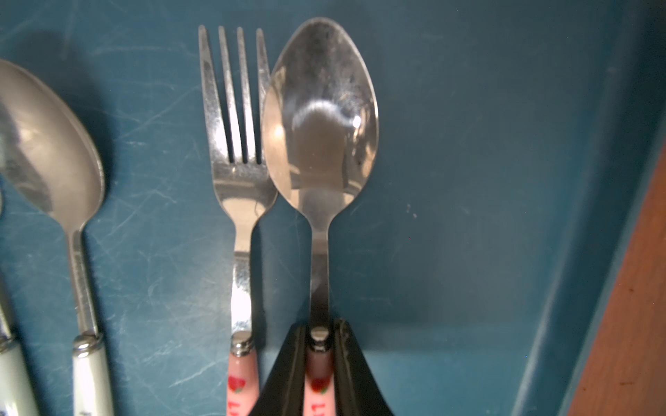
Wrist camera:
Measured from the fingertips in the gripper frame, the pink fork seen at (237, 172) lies 3.1 centimeters to the left, 6.0 centimeters up and 1.6 centimeters forward.
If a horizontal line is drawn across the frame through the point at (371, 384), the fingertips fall above it.
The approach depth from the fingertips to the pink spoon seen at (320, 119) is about 1.4 centimeters.
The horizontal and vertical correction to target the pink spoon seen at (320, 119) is 0.1 centimeters to the left and 7.7 centimeters up.
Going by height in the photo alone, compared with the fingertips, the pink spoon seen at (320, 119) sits higher.
